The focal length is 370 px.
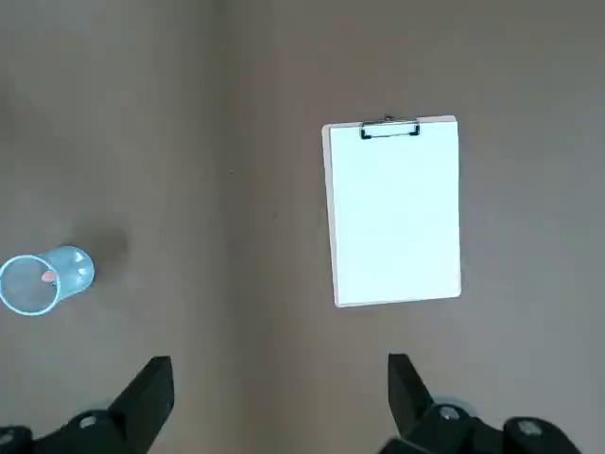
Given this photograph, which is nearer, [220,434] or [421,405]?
[421,405]

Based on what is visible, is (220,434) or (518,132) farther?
(220,434)

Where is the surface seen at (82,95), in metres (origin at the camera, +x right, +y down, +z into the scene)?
(-0.355, -0.215, 0.583)

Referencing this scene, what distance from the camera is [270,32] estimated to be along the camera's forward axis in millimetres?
578

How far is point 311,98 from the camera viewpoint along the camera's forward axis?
591 mm

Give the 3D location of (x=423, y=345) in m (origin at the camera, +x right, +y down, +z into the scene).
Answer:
(0.213, 0.207, 0.646)

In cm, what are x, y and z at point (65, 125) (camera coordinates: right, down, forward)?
(-38.6, -16.8, 58.8)

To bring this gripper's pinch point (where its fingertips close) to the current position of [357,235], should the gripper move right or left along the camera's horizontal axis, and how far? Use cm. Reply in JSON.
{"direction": "right", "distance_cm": 10.0}

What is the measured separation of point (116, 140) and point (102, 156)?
0.117ft

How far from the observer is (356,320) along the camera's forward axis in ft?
2.092

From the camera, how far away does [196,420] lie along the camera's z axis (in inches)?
25.64

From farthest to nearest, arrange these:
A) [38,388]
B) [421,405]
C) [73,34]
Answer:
[38,388] → [73,34] → [421,405]

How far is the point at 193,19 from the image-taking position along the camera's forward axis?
0.573 m

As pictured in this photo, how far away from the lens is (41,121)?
58.7 centimetres

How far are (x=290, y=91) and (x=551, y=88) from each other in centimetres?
42.9

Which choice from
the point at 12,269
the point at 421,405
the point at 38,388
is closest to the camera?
the point at 421,405

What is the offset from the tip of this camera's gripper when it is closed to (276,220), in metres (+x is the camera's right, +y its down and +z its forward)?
(-0.037, -0.068, 0.459)

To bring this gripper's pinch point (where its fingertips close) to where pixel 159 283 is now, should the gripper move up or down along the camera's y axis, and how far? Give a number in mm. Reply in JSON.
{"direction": "down", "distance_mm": 39}

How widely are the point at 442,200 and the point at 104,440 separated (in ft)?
1.991

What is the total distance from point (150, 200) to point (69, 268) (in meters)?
0.159

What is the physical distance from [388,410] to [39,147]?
74.8 centimetres

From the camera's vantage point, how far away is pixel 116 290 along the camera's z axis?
62.3cm

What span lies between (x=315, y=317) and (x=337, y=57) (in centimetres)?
43.3

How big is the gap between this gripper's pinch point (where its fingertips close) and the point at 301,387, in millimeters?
544

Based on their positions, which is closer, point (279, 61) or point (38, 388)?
point (279, 61)

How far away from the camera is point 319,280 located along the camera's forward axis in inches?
24.72

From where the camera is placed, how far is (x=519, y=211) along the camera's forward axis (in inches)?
24.43
